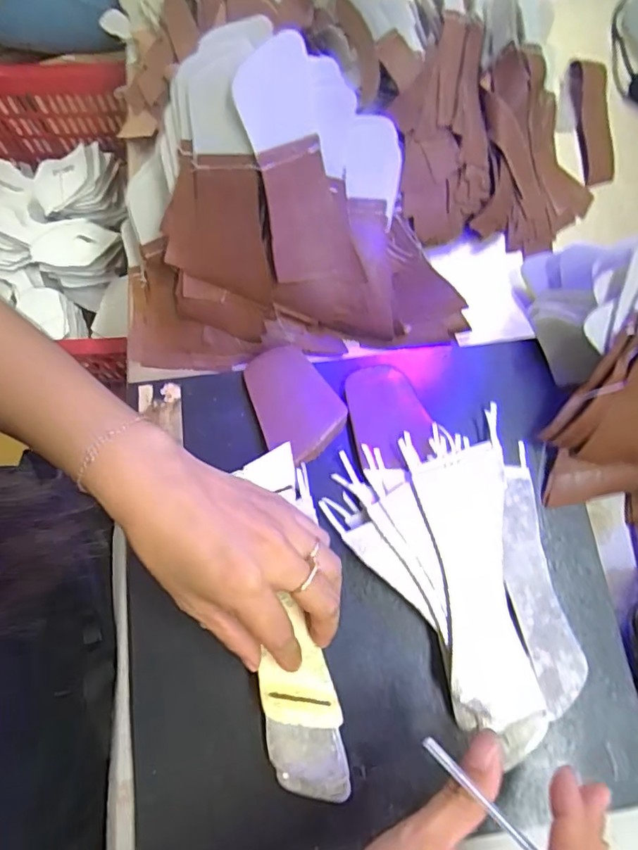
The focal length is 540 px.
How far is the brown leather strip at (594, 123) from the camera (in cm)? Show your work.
Opposite edges: (585, 60), (596, 186)
Real span ≈ 10.9 cm
Apparent span = √((596 - 585)² + (186 - 60)²) = 126 px
Distance = focal length × real span / apparent span = 540 × 10.9 / 126 = 46.7 cm
